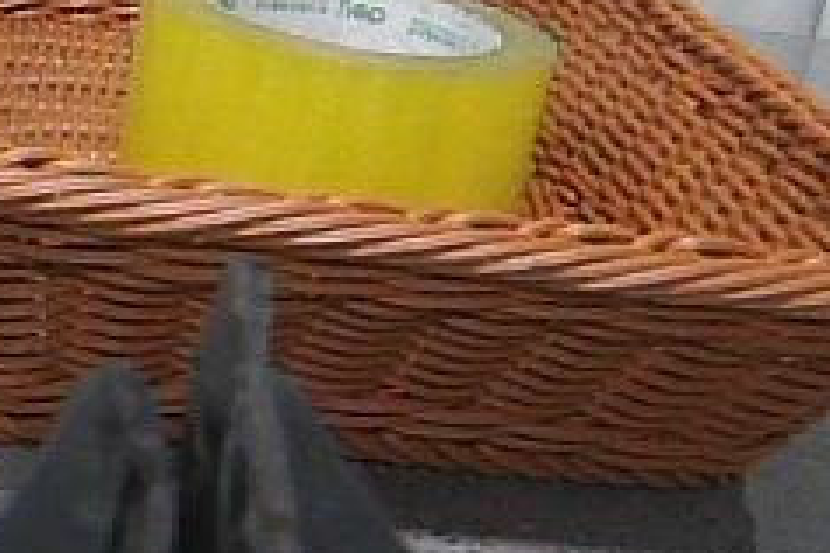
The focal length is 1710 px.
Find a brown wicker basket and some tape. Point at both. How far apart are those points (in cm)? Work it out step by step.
Brown wicker basket: at (726, 260), depth ~ 30.7 cm
Tape: at (288, 75), depth ~ 40.9 cm
Offset in the image plane ~ 8.1 cm
Depth offset = 40.9 - 30.7 = 10.2 cm
Straight-line distance = sqrt(offset in the image plane**2 + depth offset**2) = sqrt(8.1**2 + 10.2**2) = 13.0 cm
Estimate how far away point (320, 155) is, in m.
0.412
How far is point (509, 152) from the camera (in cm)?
43.2
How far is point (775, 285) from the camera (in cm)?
30.6
